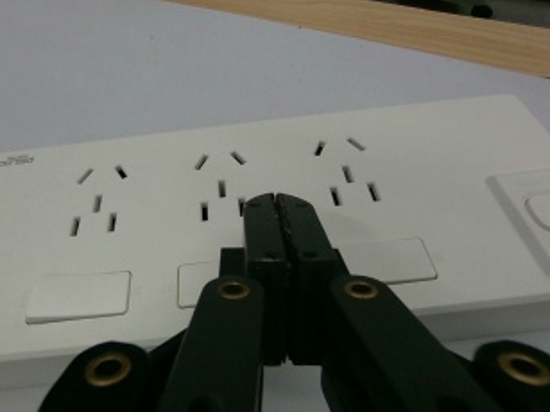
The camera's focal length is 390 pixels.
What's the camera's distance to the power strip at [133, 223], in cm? Roughly 12.5cm
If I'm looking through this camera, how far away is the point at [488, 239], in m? Roughly 0.121m
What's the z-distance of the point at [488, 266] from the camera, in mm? Roughly 115mm
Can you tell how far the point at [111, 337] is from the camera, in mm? Roughly 102mm
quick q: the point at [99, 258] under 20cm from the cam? Yep
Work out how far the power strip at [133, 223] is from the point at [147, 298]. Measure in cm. Roughly 2.9cm
